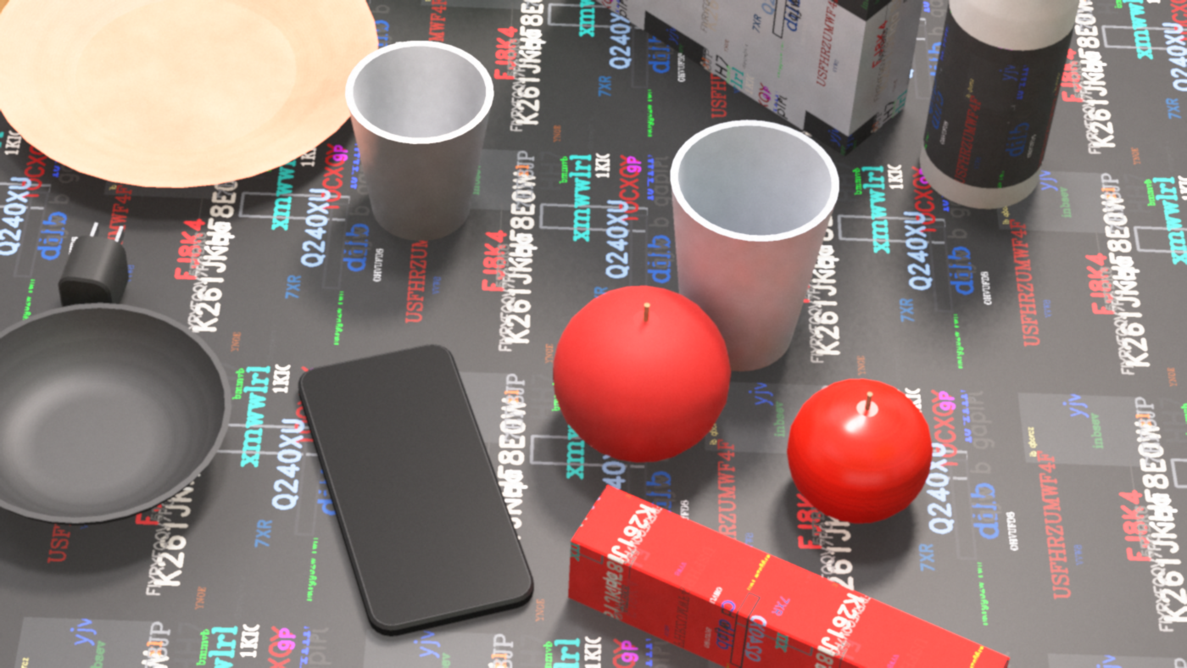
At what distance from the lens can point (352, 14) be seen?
4.732ft

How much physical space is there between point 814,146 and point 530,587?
24.8cm

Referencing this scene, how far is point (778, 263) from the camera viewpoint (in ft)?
4.07

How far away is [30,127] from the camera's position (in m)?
1.38

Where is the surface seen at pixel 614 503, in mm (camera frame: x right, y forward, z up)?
(9, 1199, -76)

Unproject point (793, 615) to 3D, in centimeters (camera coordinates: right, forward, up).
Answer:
(8.6, 116.3, -12.1)

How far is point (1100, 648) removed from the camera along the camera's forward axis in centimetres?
121.2

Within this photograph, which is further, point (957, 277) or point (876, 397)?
point (957, 277)

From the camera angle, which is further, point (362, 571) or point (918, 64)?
point (918, 64)

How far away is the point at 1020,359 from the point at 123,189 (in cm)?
46.1

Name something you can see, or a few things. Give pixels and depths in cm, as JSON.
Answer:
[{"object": "bowl", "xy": [105, 413], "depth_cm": 127.4}]

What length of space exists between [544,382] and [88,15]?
1.142ft

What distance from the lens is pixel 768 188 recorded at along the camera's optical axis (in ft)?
4.26

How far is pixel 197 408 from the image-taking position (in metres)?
1.27

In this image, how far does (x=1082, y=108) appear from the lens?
1443 millimetres

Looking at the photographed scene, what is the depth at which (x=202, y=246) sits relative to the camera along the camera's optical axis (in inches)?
53.23

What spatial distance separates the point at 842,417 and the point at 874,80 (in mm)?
241
